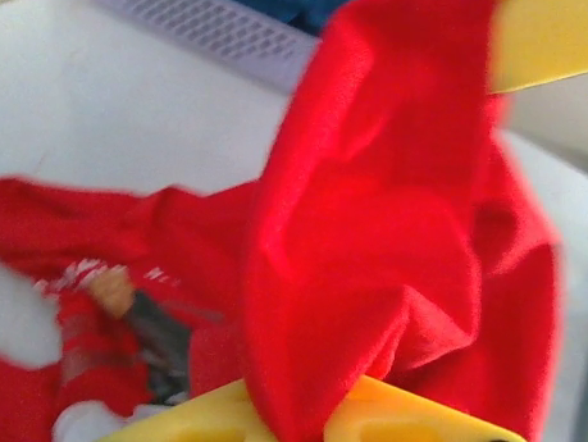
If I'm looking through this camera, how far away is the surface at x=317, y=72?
0.10m.
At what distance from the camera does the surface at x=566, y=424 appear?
0.39m.
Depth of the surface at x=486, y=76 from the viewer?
0.12m.
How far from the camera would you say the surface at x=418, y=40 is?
0.11m.
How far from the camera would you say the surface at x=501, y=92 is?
0.12m.
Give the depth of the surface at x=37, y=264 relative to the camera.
0.35m.
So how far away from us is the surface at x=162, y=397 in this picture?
0.32m.
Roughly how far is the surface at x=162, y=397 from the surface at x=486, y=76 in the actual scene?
0.28m.
